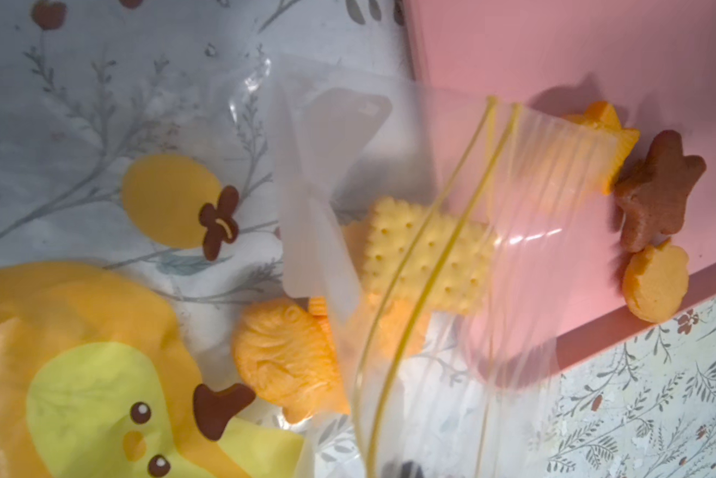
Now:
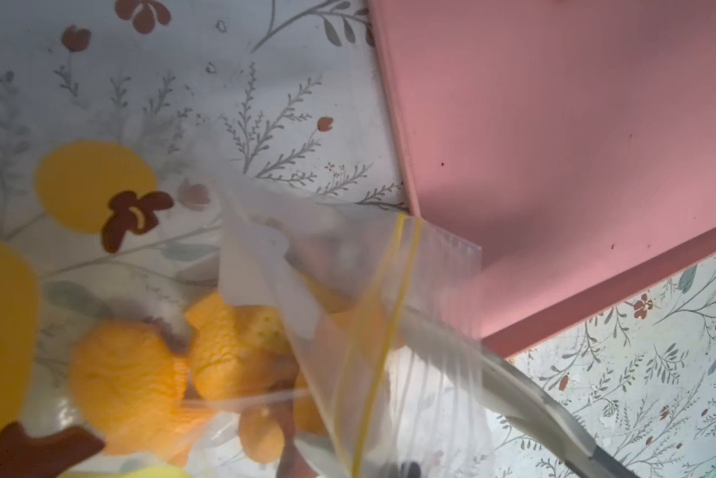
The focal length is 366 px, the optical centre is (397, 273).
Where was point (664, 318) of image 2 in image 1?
[709, 333]
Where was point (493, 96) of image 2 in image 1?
[538, 85]
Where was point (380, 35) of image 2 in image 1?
[412, 11]
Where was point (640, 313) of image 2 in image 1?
[684, 328]
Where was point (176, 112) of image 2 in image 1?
[170, 103]
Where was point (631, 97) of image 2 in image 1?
[695, 87]
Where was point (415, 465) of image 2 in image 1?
moved
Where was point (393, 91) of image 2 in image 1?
[425, 80]
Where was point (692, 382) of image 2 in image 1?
out of view
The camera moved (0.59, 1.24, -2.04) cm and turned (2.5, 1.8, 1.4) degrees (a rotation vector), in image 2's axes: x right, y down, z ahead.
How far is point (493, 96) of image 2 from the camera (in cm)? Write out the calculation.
Match in image 1: (538, 85)
Lens distortion: small, but non-square pixels can throw off triangulation
Estimated depth ≈ 17.6 cm
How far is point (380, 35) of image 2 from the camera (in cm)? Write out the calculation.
Match in image 1: (412, 11)
Lens distortion: small, but non-square pixels can throw off triangulation
Estimated depth ≈ 14.9 cm
